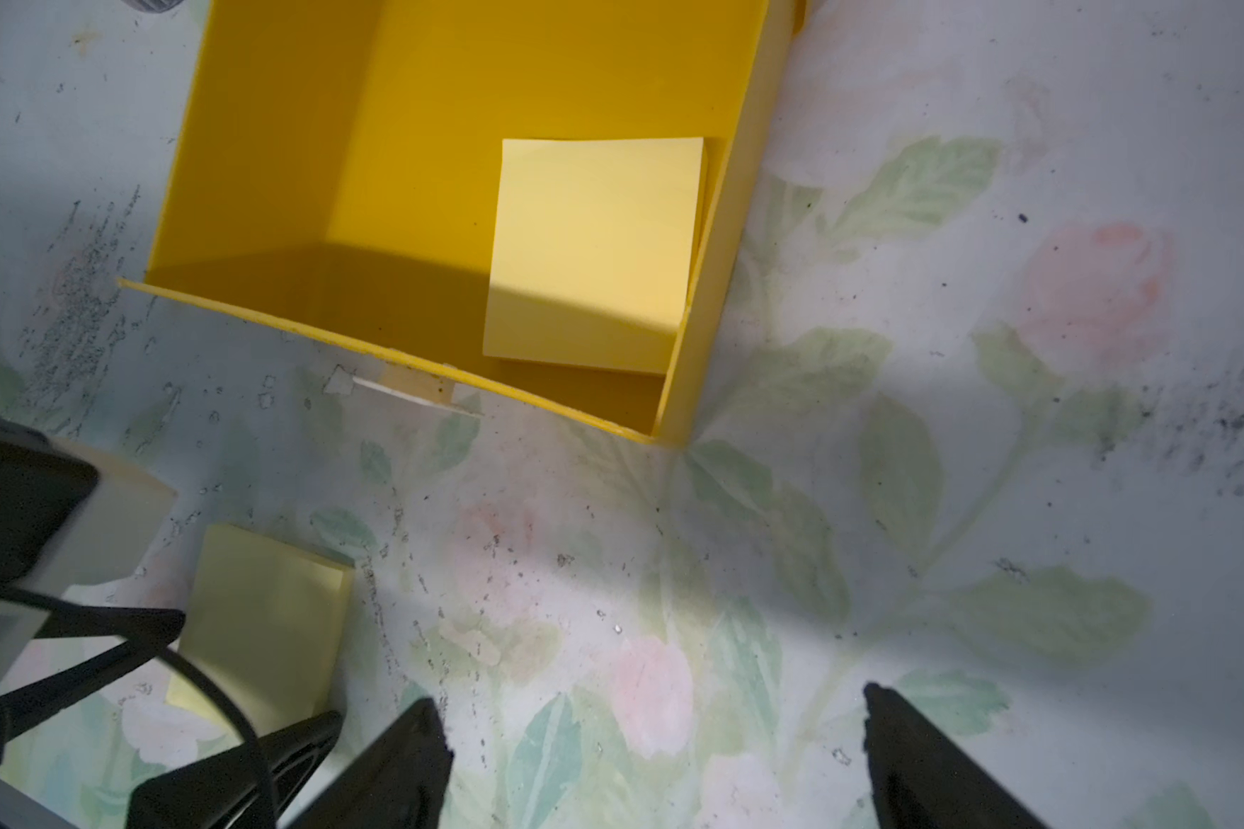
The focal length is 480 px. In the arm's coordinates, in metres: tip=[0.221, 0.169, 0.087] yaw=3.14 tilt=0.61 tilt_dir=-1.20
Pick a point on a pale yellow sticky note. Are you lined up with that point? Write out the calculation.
Pale yellow sticky note: pixel (595, 222)
Spot straight below the gripper: (712, 617)
Gap right in the image ≈ -0.039 m
Gap up in the image ≈ 0.133 m
Image right, in the arm's axes = (cos(yaw), sin(yaw)) = (cos(3.14), sin(3.14)) = (-1.000, 0.002)
Image up, in the arm's axes = (-sin(yaw), cos(yaw)) = (-0.002, -1.000)
Move = gap right * image right + gap up * image up = -0.039 * (-1.000, 0.002) + 0.133 * (-0.002, -1.000) = (0.039, -0.133) m
Goal = tip + move = (0.221, 0.169) + (0.039, -0.133) = (0.260, 0.036) m
Length of the move = sqrt(0.039^2 + (-0.133)^2) = 0.139 m
Lined up (within 0.02 m)? 0.139 >= 0.02, so no
